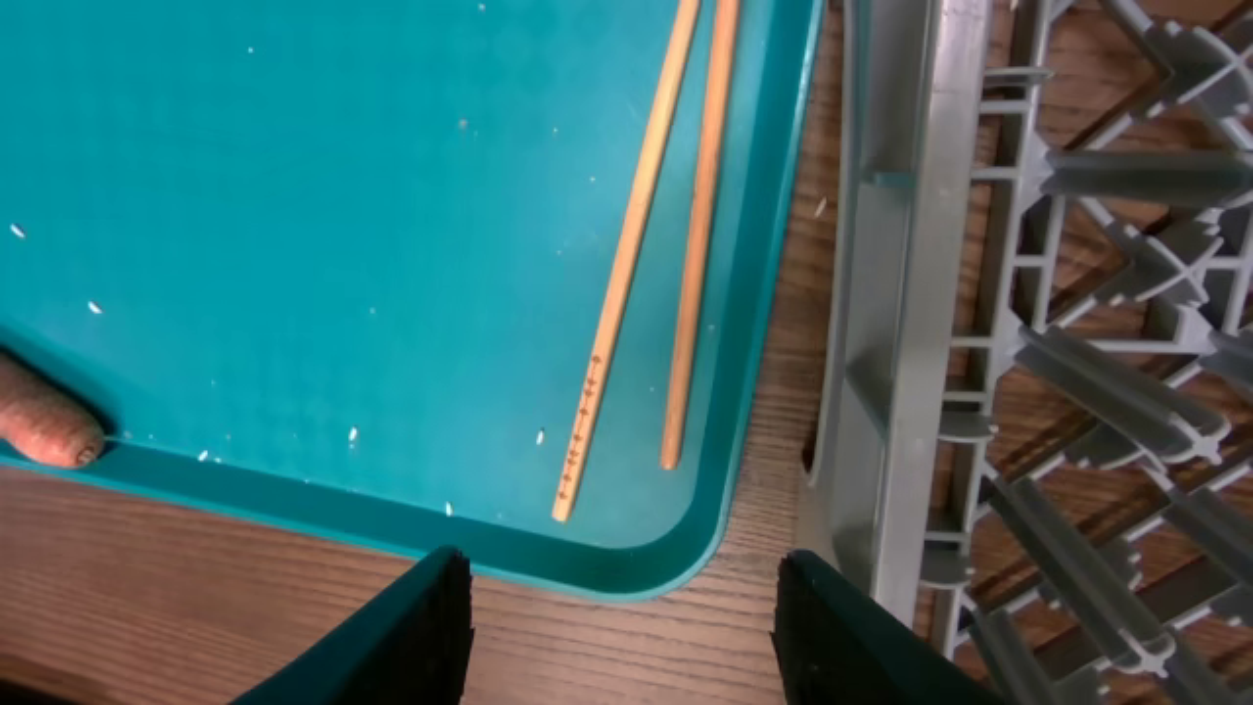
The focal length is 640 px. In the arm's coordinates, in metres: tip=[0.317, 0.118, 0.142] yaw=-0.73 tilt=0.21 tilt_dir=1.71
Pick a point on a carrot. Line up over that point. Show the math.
Carrot: at (49, 427)
Where the gripper would land: (686, 333)
Gap right in the image: about -0.276 m
Gap up in the image: about -0.052 m
Image right, in the arm's axes = (cos(yaw), sin(yaw)) = (cos(-0.73), sin(-0.73)) = (0.745, -0.667)
Image up, in the arm's axes = (-sin(yaw), cos(yaw)) = (0.667, 0.745)
Move = gap right * image right + gap up * image up = -0.276 * (0.745, -0.667) + (-0.052) * (0.667, 0.745) = (-0.240, 0.145) m
Target = tip + move = (0.317, 0.118) + (-0.240, 0.145) = (0.077, 0.263) m
Distance to move = sqrt((-0.240)^2 + 0.145^2) = 0.280 m
Lined up already (within 0.02 m)? 0.280 >= 0.02, so no
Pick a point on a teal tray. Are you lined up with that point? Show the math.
Teal tray: at (316, 177)
Where the gripper would land: (686, 333)
Gap right in the image: about -0.145 m
Gap up in the image: about 0.054 m
Image right, in the arm's axes = (cos(yaw), sin(yaw)) = (cos(-0.73), sin(-0.73)) = (0.745, -0.667)
Image up, in the arm's axes = (-sin(yaw), cos(yaw)) = (0.667, 0.745)
Move = gap right * image right + gap up * image up = -0.145 * (0.745, -0.667) + 0.054 * (0.667, 0.745) = (-0.072, 0.137) m
Target = tip + move = (0.317, 0.118) + (-0.072, 0.137) = (0.245, 0.255) m
Distance to move = sqrt((-0.072)^2 + 0.137^2) = 0.155 m
Lined up (within 0.02 m)? 0.155 >= 0.02, so no
